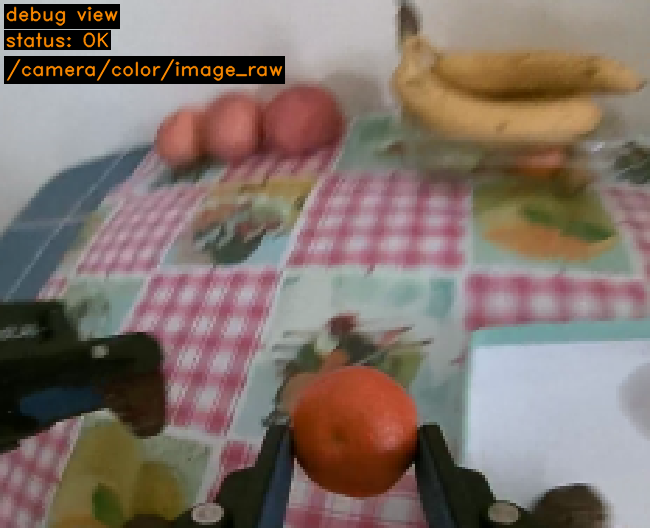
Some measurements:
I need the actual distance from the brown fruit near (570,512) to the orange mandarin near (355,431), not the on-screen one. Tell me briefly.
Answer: About 10.1 cm.
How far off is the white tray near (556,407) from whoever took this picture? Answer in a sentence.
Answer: I'd estimate 17.9 cm.
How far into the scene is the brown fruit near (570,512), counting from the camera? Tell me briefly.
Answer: 11.8 cm from the camera.
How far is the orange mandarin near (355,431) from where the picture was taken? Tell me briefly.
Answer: Approximately 10.1 cm.
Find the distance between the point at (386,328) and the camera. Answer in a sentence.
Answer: The point at (386,328) sits about 24.4 cm away.
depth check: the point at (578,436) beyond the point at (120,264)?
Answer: no
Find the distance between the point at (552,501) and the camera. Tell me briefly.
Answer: 12.7 cm or so.
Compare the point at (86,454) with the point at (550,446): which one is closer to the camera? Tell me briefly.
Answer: The point at (550,446), by the look of it.
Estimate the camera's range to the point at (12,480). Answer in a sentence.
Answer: I'd estimate 22.2 cm.
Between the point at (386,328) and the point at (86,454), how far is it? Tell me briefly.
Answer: Estimated: 21.8 cm.
